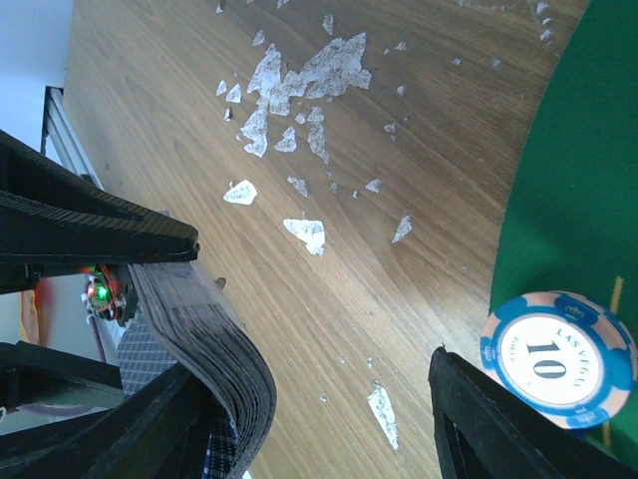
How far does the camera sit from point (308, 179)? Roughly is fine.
around 21 centimeters
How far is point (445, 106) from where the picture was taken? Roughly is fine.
around 15 centimeters
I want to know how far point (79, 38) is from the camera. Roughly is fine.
around 48 centimeters
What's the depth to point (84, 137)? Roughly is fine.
around 48 centimeters
